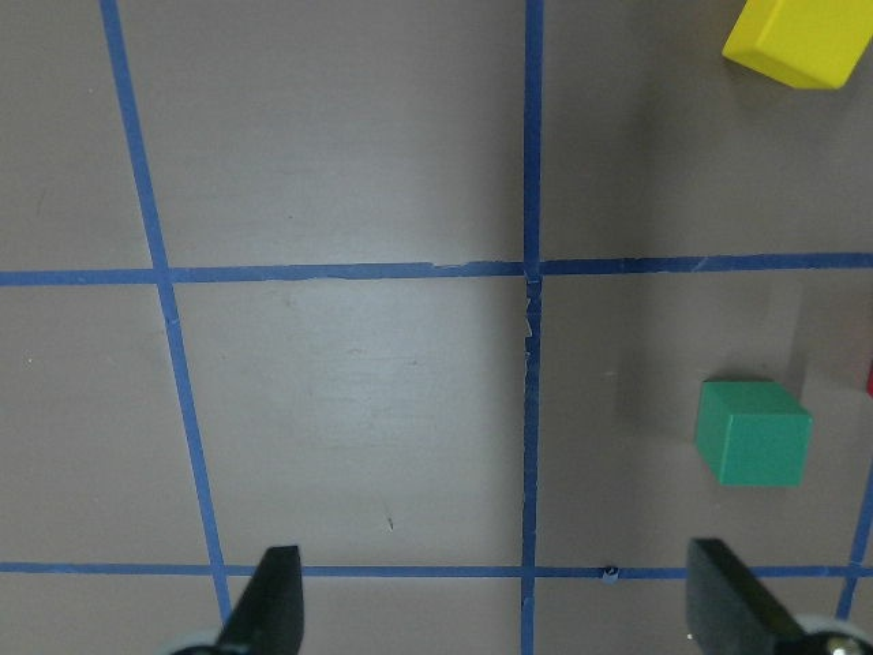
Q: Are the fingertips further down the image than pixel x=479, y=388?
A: yes
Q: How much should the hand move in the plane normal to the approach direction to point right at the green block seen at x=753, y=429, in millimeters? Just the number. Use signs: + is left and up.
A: [-173, -26]
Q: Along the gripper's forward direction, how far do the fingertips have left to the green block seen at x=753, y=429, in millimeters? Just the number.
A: 216
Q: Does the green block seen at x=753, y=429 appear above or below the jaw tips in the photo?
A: above
